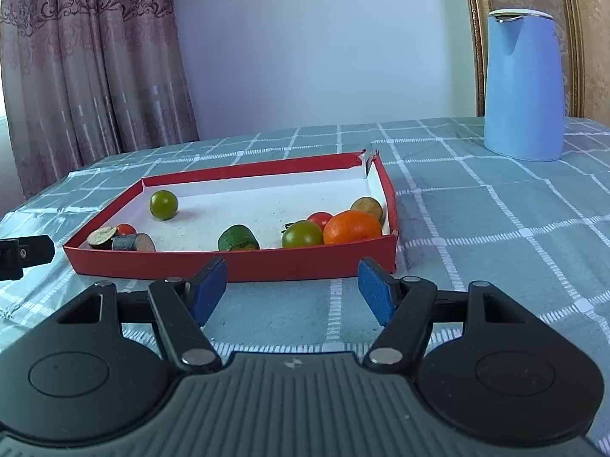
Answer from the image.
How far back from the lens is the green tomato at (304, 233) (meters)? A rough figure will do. ~0.25 m
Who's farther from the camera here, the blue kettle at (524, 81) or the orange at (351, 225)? The blue kettle
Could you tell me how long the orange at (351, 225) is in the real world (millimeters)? ~42 mm
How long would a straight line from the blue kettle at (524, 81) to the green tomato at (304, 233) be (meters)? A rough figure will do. ~0.40 m
